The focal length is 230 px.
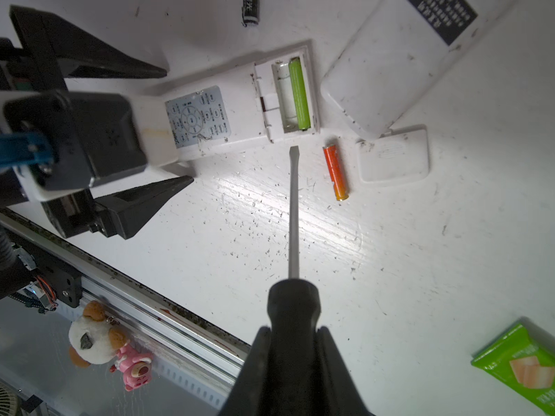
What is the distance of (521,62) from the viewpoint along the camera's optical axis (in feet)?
0.414

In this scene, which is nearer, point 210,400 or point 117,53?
point 117,53

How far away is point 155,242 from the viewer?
0.950 ft

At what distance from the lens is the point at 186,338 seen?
0.337 m

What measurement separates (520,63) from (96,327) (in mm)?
519

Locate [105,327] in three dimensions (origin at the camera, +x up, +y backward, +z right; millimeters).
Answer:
(-161, -359, -246)

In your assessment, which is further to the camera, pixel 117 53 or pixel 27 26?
pixel 117 53

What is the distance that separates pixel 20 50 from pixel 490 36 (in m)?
0.264

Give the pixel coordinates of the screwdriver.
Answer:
[293,216]

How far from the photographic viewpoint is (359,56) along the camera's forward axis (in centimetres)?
14.0

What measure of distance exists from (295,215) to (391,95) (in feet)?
0.306

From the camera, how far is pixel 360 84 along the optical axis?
0.144 m

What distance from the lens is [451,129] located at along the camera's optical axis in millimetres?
149

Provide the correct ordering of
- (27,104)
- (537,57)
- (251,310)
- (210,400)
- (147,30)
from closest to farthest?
1. (27,104)
2. (537,57)
3. (147,30)
4. (251,310)
5. (210,400)

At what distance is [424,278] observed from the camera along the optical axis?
0.628 feet

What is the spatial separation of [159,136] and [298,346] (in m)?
0.102

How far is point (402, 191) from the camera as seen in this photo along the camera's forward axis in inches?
6.85

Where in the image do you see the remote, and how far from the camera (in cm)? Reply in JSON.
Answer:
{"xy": [236, 107], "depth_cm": 17.9}

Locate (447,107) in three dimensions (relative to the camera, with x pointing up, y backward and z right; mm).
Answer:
(63, -146, 114)
